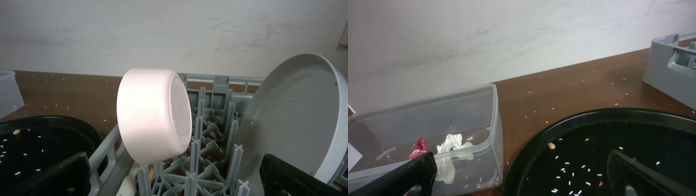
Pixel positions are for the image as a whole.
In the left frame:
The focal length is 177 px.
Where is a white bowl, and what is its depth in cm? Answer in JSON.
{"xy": [155, 114], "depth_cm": 15.4}
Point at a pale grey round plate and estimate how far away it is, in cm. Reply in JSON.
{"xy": [304, 114], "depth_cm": 19.3}
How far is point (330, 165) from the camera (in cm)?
13.5
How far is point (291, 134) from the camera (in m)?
0.21
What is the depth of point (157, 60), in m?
0.63
